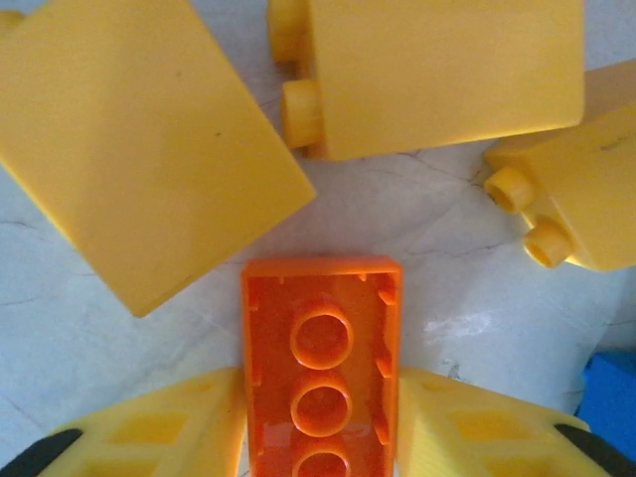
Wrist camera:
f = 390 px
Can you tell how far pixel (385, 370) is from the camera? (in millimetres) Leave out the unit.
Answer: 85
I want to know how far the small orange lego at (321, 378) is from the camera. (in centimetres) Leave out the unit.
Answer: 8.4
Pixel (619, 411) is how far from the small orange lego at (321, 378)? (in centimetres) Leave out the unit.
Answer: 7.1
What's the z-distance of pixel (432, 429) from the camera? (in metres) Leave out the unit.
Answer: 0.063
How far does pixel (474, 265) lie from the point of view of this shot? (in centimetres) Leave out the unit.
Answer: 9.3
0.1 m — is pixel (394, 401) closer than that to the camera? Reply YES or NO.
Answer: YES
